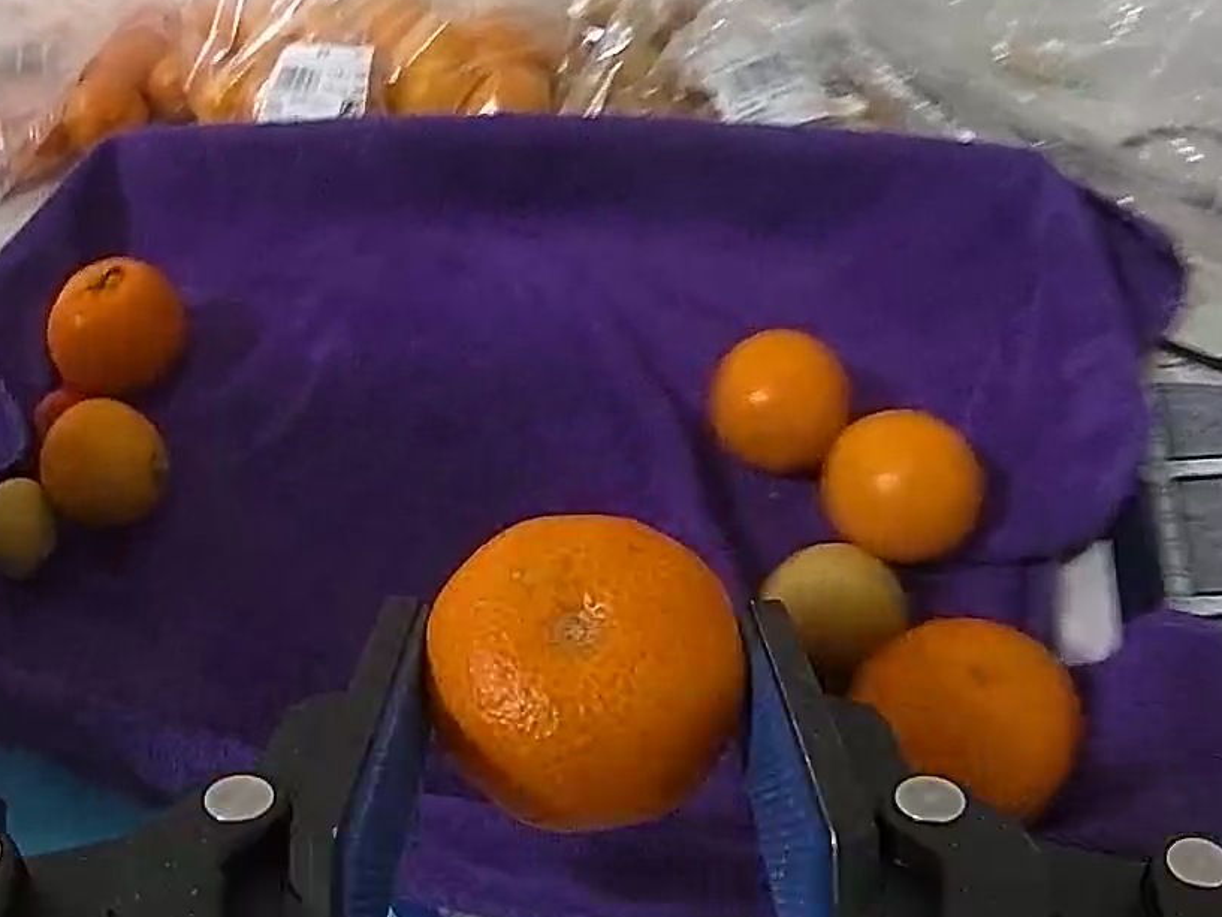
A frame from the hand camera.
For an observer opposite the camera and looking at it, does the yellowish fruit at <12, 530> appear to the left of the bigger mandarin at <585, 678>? no
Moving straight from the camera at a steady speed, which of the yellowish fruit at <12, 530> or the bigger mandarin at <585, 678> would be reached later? the yellowish fruit
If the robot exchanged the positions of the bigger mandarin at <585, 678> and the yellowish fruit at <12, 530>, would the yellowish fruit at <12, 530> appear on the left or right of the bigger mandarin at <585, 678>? right
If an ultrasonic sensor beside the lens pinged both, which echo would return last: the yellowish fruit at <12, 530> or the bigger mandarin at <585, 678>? the yellowish fruit
